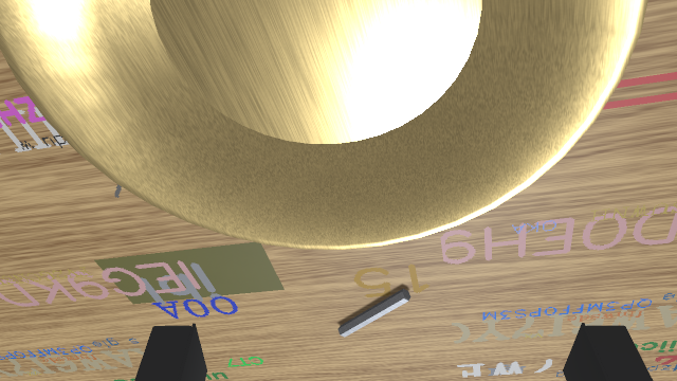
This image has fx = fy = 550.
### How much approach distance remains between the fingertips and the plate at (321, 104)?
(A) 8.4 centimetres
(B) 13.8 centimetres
A

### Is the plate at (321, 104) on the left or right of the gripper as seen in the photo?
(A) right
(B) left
B

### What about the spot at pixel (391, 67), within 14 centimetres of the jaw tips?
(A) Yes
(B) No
A

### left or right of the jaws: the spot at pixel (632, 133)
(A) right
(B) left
A

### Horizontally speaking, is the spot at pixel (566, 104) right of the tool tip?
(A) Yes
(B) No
A

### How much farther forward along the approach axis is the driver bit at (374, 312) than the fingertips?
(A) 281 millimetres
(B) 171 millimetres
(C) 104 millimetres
C

